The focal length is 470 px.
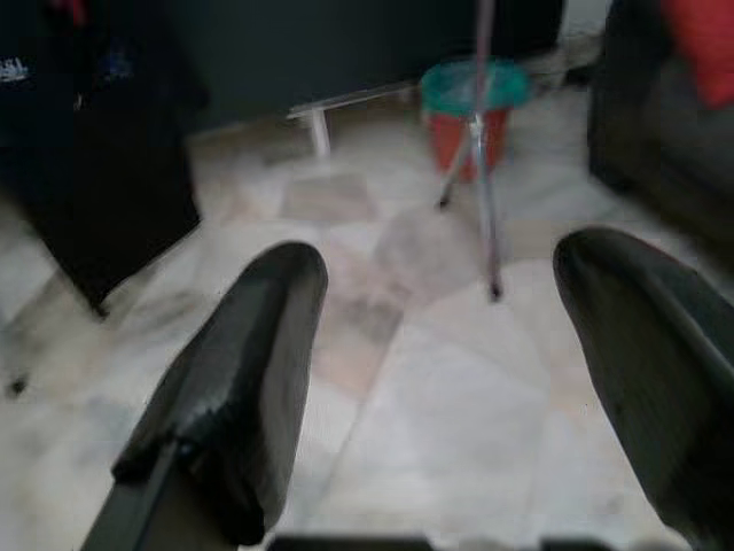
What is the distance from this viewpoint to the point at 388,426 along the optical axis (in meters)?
0.872

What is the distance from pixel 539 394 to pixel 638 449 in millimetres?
886

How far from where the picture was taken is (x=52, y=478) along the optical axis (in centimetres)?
85.5

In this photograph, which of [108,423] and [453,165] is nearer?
[108,423]

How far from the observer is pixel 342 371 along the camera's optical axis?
3.147ft

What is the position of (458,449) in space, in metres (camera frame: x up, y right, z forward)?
(-0.321, 0.162, 0.835)

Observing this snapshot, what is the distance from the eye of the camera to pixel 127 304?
114.8cm

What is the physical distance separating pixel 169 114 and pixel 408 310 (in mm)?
659

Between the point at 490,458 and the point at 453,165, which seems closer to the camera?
the point at 490,458

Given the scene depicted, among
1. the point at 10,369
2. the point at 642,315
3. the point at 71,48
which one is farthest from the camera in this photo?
the point at 10,369

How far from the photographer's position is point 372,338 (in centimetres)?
101.1

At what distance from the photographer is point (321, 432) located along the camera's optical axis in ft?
2.876

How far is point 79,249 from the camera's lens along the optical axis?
0.926m

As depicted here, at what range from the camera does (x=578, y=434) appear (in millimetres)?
836

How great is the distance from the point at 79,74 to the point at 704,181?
4.030ft

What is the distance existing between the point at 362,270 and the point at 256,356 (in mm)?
1091

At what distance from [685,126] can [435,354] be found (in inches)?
27.30

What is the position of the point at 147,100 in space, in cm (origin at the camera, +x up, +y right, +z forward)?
(33.5, -43.4, 90.4)

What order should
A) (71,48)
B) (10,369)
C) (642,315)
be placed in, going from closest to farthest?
(642,315) → (71,48) → (10,369)

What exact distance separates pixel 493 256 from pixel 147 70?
795 millimetres

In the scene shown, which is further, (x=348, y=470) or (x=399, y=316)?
(x=399, y=316)

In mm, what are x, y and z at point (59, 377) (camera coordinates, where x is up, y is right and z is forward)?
(-231, -676, 1007)

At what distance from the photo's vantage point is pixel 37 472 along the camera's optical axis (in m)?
0.866
